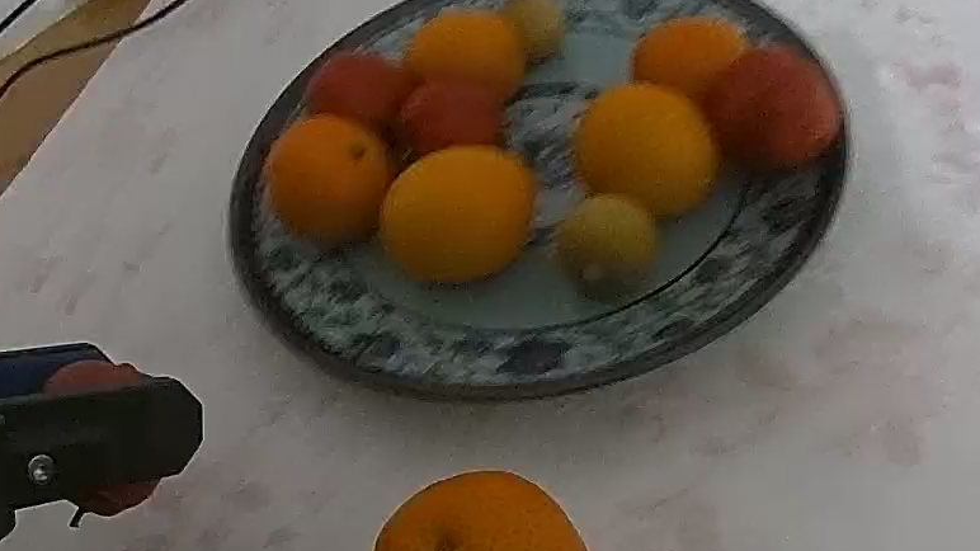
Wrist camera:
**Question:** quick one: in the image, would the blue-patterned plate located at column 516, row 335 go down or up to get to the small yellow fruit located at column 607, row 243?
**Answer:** up

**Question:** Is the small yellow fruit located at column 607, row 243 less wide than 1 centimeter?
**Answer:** no

